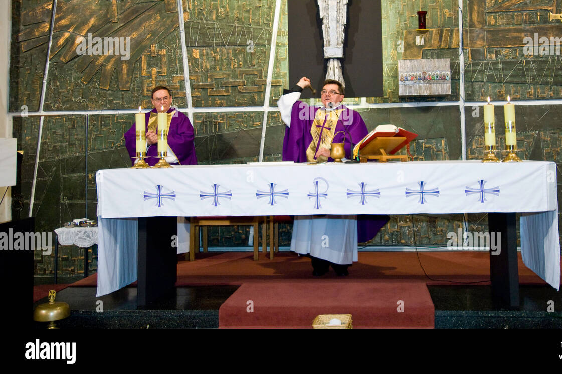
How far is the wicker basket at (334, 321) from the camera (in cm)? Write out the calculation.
Endpoints: (312, 321), (352, 321)
Actual span ≈ 25.6 cm
Span in the image = 352 - 312 = 40 px
Focal length ≈ 550 px
Distance = focal length * actual span / span in the image = 550 * 25.6 / 40 = 352.0 cm
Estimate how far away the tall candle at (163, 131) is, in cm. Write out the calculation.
Endpoints: (162, 111), (163, 156)
Actual span ≈ 35.6 cm
Span in the image = sqrt((163 - 162)^2 + (156 - 111)^2) = 45 px
Distance = focal length * actual span / span in the image = 550 * 35.6 / 45 = 435.1 cm
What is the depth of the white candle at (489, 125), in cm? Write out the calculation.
Endpoints: (488, 97), (490, 147)
Actual span ≈ 38.4 cm
Span in the image = sqrt((490 - 488)^2 + (147 - 97)^2) = 50 px
Distance = focal length * actual span / span in the image = 550 * 38.4 / 50 = 422.4 cm
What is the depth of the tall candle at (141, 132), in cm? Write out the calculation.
Endpoints: (140, 106), (141, 152)
Actual span ≈ 38.1 cm
Span in the image = sqrt((141 - 140)^2 + (152 - 106)^2) = 46 px
Distance = focal length * actual span / span in the image = 550 * 38.1 / 46 = 455.5 cm
